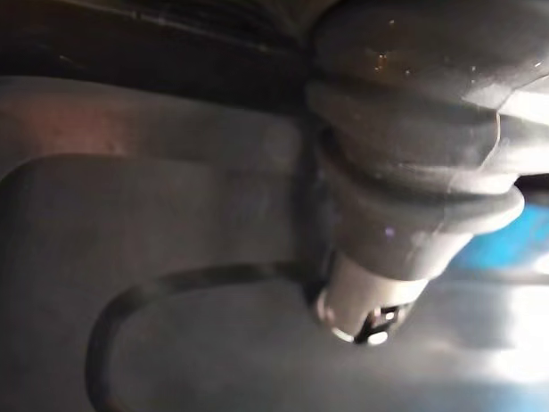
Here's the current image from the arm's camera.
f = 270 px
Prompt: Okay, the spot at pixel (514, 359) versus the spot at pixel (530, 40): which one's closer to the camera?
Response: The spot at pixel (530, 40), it seems.

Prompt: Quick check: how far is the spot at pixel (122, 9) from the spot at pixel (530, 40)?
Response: Approximately 137 mm.

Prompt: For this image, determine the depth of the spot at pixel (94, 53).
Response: Around 123 mm.

